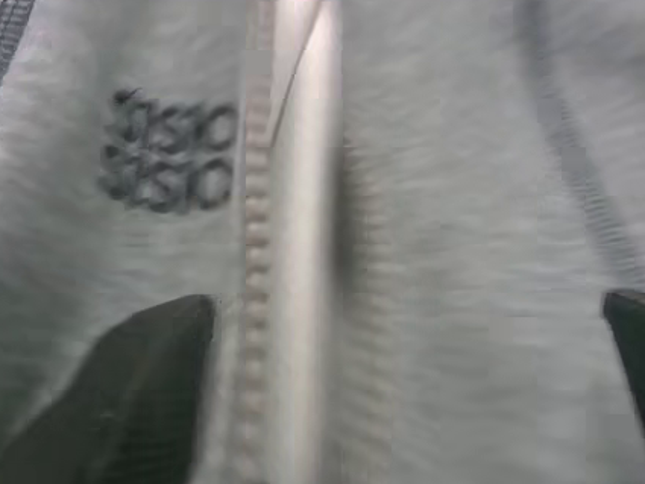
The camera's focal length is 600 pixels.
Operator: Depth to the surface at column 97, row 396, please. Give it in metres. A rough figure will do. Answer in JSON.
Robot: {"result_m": 0.07}
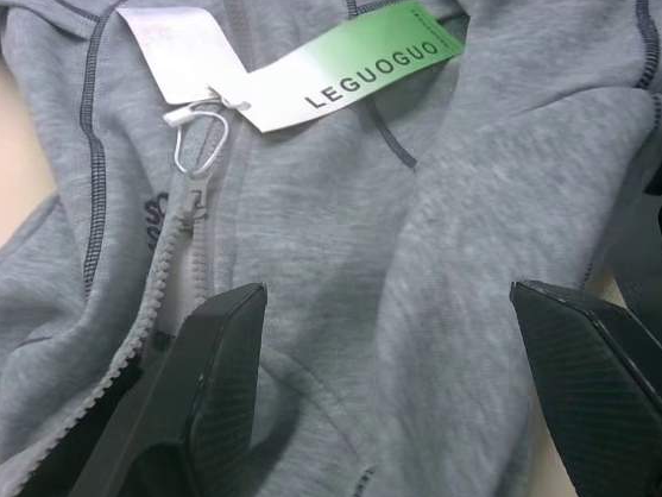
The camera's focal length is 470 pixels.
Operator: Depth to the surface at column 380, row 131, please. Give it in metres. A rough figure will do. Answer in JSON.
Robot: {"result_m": 0.18}
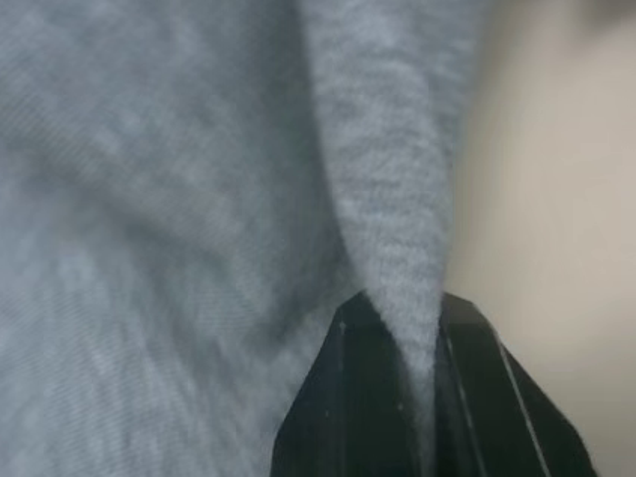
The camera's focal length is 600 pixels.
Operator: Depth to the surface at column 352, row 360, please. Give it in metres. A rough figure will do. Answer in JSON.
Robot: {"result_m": 0.07}
